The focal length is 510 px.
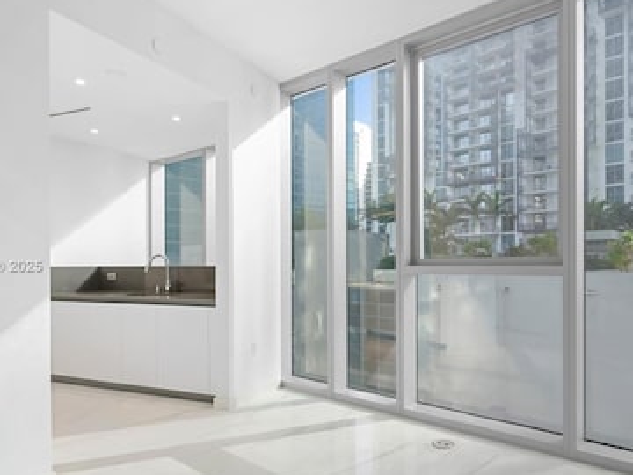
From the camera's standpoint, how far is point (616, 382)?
2525 mm

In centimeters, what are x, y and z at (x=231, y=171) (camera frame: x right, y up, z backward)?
(-61, 48, -392)

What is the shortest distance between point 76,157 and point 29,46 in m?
3.04

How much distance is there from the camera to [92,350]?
15.5ft

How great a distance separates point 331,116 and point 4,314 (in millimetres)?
2557

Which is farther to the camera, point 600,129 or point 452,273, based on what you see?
point 452,273

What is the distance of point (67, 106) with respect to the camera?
14.2 ft

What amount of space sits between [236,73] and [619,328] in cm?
313

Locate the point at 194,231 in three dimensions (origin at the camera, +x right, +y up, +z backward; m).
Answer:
(-1.25, 0.05, -5.59)

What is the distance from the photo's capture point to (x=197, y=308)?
417cm

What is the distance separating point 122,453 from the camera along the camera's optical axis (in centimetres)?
301

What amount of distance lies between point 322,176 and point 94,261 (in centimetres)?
284

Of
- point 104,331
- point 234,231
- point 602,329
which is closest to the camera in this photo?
point 602,329

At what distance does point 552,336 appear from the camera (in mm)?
2811

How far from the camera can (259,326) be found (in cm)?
416

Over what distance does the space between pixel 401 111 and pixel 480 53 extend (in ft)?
2.08

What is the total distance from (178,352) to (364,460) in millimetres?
2050

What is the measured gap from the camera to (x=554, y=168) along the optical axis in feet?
9.31

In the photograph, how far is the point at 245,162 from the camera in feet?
13.4

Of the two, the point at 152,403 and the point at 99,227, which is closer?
the point at 152,403

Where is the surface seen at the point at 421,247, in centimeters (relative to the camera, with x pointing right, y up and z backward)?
(75, -7, -353)

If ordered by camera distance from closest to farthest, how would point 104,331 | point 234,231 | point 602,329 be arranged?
1. point 602,329
2. point 234,231
3. point 104,331

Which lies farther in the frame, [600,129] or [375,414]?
[375,414]
